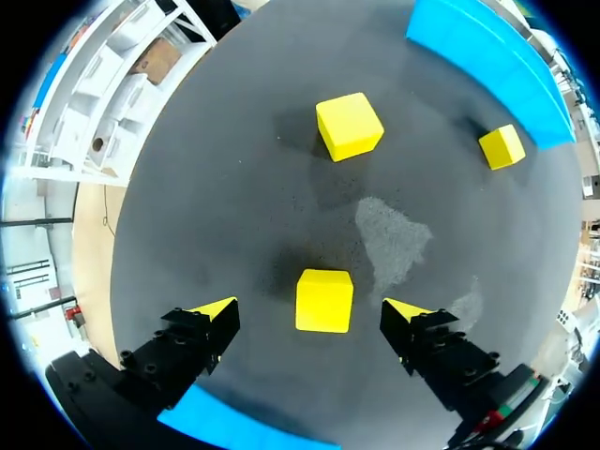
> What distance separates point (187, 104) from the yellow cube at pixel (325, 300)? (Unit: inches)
approximately 8.2 in
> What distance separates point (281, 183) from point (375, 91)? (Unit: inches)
approximately 4.2 in
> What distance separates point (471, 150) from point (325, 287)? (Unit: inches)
approximately 6.4 in
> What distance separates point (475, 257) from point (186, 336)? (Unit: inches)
approximately 7.8 in
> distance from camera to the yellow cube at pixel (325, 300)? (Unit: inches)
approximately 4.0 in
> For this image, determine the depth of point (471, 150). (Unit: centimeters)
approximately 11.5 cm
